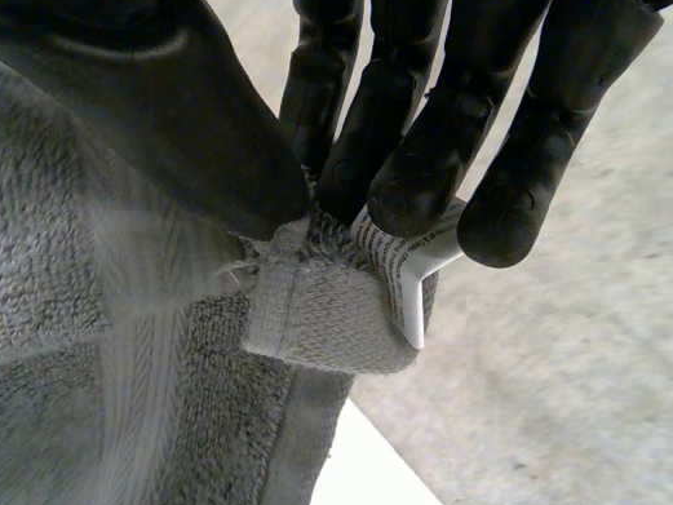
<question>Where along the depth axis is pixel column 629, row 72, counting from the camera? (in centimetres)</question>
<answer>51.0 centimetres</answer>
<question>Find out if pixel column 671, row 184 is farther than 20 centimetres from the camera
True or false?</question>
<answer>true</answer>
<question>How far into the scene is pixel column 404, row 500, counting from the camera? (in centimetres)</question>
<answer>57.1 centimetres</answer>
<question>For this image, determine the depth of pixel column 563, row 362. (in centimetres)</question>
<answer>54.5 centimetres</answer>
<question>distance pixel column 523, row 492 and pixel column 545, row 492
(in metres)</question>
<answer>0.024 metres</answer>
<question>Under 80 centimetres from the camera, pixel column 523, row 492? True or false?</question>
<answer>true</answer>
